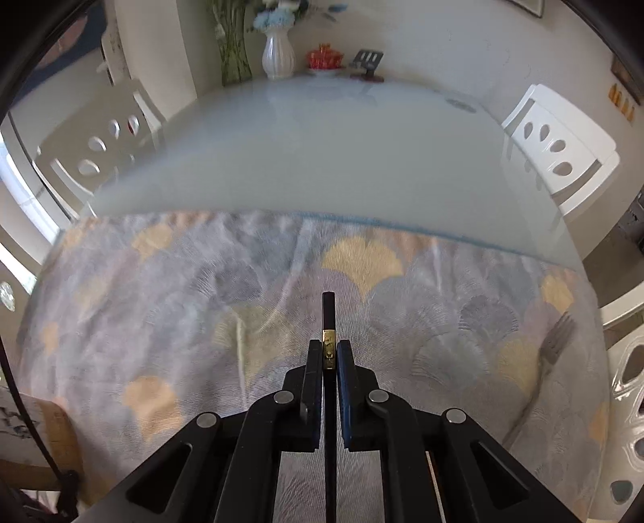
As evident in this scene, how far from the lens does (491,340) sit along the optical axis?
14.4 cm

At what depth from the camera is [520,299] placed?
15.7cm

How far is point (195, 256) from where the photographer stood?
183 millimetres

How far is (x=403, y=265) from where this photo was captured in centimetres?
17.4

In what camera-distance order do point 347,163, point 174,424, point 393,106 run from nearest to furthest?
point 174,424, point 347,163, point 393,106

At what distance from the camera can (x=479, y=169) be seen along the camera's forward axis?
0.865 ft

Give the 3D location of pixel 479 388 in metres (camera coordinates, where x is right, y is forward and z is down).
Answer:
(0.103, 0.129, 0.069)

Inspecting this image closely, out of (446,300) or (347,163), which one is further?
(347,163)

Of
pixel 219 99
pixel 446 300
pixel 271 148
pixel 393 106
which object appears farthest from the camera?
pixel 219 99

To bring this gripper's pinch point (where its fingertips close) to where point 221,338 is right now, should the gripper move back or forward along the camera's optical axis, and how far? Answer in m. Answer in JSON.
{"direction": "forward", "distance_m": 0.021}

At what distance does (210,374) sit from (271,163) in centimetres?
22.9

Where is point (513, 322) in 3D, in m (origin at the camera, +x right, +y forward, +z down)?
(0.147, 0.149, 0.030)

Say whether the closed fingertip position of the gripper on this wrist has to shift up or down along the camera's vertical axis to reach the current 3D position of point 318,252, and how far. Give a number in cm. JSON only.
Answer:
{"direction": "up", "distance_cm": 6.0}

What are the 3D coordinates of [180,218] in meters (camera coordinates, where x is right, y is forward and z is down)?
(-0.139, 0.206, -0.063)

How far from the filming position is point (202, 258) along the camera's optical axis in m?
0.181

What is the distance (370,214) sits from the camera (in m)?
0.206

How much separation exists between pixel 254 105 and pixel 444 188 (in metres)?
0.401

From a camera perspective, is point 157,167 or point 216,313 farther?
point 157,167

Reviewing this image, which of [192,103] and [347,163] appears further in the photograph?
[192,103]

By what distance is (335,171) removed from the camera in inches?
9.60

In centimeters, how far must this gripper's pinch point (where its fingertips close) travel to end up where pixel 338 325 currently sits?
2.8

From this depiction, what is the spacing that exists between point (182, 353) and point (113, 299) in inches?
4.02

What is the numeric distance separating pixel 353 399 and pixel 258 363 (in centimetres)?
9.1

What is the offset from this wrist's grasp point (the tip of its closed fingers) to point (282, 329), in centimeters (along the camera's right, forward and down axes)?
(-2.7, 2.5, -0.7)

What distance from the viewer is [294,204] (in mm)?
214

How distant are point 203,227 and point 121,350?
12.9cm

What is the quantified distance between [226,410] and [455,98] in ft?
2.580
